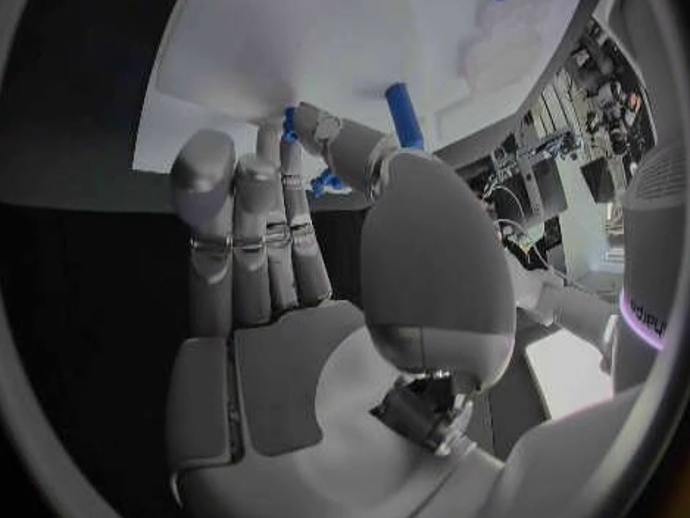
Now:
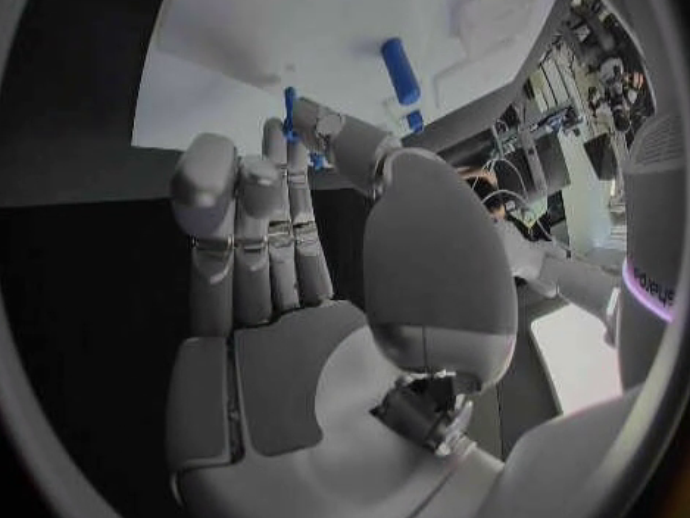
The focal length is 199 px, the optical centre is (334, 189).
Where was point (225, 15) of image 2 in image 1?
[228, 54]
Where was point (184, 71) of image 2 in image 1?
[185, 103]
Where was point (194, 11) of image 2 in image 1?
[196, 48]
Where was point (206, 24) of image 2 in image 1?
[208, 62]
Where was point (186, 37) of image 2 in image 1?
[187, 73]
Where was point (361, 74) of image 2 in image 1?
[364, 111]
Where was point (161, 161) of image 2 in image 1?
[160, 180]
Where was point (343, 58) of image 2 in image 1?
[347, 97]
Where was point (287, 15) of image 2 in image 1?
[292, 56]
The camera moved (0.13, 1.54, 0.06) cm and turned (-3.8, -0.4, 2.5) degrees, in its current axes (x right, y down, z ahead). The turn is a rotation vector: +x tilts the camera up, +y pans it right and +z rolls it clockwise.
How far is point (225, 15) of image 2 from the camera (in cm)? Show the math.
Match in image 1: (228, 54)
Lens distortion: too large to triangulate
Estimated depth ~ 8.1 cm
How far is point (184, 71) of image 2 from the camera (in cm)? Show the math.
Match in image 1: (185, 103)
Lens distortion: too large to triangulate
Estimated depth ~ 10.1 cm
